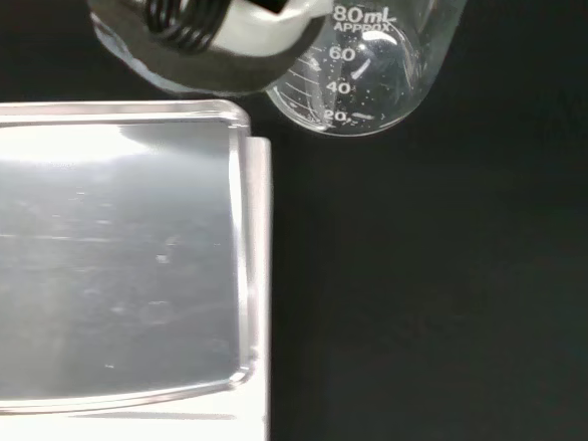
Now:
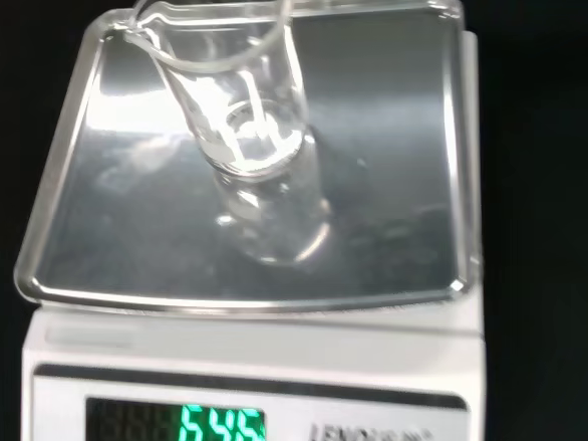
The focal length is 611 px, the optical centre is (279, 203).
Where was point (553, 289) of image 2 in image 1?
[336, 366]
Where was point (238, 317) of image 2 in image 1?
[37, 414]
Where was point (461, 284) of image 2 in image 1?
[242, 374]
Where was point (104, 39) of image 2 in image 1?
out of view
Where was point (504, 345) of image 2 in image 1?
[293, 418]
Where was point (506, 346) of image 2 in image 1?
[294, 419]
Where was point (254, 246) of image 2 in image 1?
[57, 343]
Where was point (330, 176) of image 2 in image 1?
[136, 273]
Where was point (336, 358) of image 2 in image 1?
out of view
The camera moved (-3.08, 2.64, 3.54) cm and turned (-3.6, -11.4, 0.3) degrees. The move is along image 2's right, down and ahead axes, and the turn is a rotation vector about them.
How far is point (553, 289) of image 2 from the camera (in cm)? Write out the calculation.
Same point in image 1: (336, 366)
Lens distortion: small
Corrected for the turn = (336, 366) rotated by (3.6, 11.4, -0.3) degrees = (462, 330)
Disparity in x = 462 - 553 = -91 px
Pixels from centre = 462 - 279 = 183 px
Depth = (focal length × move right - pixels from centre × move ahead) / disparity = (611 × (-3.08) - 183 × 3.54) / (-91) = (-1881.88 - 647.82) / (-91) = -2529.7 / (-91) = 27.8 cm
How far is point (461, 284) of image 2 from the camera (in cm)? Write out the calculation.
Same point in image 1: (242, 374)
Lens distortion: small
Corrected for the turn = (242, 374) rotated by (3.6, 11.4, -0.3) degrees = (365, 334)
Disparity in x = 365 - 461 = -96 px
Pixels from centre = 365 - 279 = 86 px
Depth = (focal length × move right - pixels from centre × move ahead) / disparity = (611 × (-3.08) - 86 × 3.54) / (-96) = (-1881.88 - 304.44) / (-96) = -2186.32 / (-96) = 22.8 cm
